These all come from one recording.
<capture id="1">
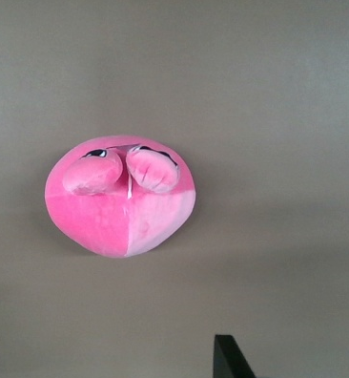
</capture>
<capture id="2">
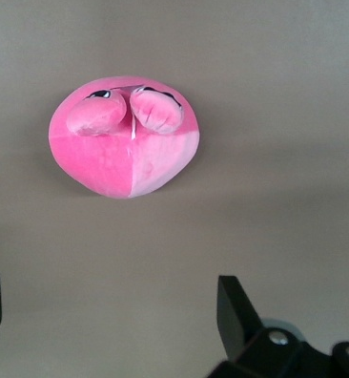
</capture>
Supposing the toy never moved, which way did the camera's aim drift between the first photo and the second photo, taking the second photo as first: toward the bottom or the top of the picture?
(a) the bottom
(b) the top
(b)

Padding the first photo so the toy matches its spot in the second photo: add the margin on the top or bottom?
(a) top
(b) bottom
(b)

